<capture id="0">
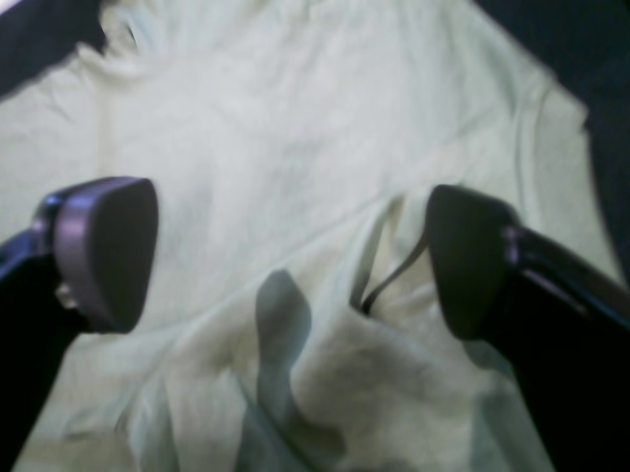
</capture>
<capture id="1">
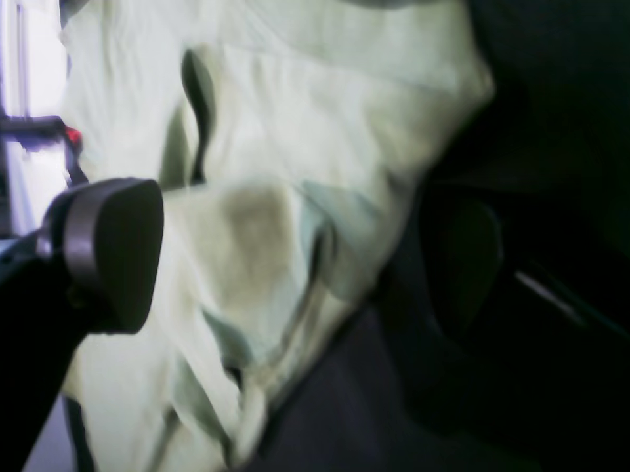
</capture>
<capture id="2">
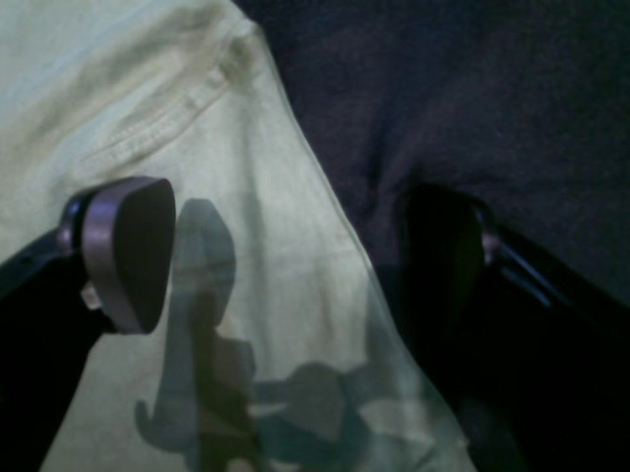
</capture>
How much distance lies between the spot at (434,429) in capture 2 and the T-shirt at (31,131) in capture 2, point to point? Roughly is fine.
Best guess: 16 cm.
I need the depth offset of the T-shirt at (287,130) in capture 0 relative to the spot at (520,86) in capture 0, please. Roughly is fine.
It's 3 cm deeper.
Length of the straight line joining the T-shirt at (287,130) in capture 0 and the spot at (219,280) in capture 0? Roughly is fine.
Just about 10 cm.
